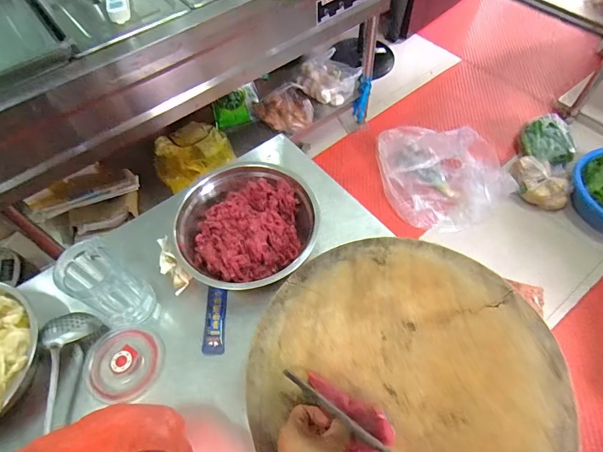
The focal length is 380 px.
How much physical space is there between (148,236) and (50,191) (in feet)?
3.271

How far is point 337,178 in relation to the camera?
168.3 cm

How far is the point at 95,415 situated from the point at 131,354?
5.81 inches

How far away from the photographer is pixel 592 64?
219.6 cm

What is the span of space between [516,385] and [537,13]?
2579mm

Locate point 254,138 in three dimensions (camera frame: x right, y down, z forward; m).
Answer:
(-0.209, -0.390, 1.667)

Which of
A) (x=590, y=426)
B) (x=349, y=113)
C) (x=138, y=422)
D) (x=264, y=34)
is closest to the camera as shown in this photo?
(x=138, y=422)

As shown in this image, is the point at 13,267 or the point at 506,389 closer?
the point at 506,389

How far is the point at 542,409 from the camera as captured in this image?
1.416ft

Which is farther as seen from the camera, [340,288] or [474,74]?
[474,74]

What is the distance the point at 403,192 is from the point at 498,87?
34.25 inches

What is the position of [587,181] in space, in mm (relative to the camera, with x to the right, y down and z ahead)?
(1126, -173, 1474)

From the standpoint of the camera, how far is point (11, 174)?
1020 mm

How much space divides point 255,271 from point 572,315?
1194 mm

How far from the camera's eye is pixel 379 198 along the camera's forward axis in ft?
5.260

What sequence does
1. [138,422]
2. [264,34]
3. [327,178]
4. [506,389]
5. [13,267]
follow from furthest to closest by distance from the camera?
[264,34], [13,267], [327,178], [506,389], [138,422]

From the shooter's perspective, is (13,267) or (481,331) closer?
(481,331)

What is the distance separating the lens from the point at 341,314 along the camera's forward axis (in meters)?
0.505

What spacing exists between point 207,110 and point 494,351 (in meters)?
1.437

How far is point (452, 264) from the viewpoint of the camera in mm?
531

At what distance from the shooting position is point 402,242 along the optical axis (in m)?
0.546

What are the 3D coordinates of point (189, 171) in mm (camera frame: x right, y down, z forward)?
(-425, -207, 1428)

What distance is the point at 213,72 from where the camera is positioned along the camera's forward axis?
154.7 centimetres
